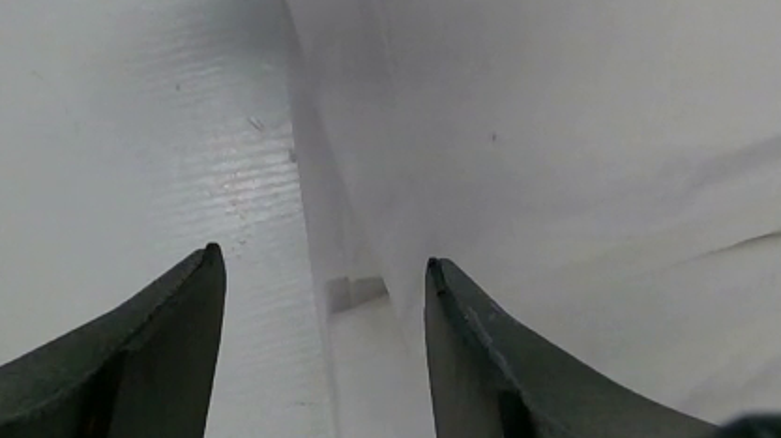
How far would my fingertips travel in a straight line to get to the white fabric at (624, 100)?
roughly 136 millimeters
